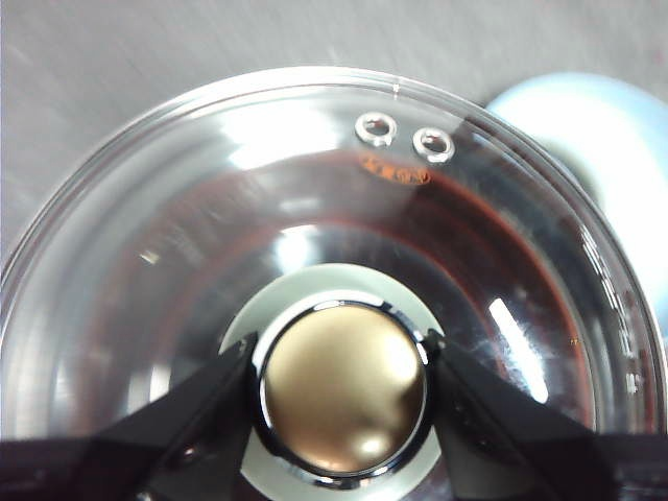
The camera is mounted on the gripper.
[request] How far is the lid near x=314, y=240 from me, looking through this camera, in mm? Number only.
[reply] 161
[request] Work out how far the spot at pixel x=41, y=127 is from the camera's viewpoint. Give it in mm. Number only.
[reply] 356
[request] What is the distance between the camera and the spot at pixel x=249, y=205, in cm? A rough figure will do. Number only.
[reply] 16
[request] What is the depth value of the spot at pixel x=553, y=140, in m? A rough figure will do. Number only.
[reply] 0.36
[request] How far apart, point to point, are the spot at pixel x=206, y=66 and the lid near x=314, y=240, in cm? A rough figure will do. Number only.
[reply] 28
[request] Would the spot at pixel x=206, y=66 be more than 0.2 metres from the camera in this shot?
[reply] Yes.
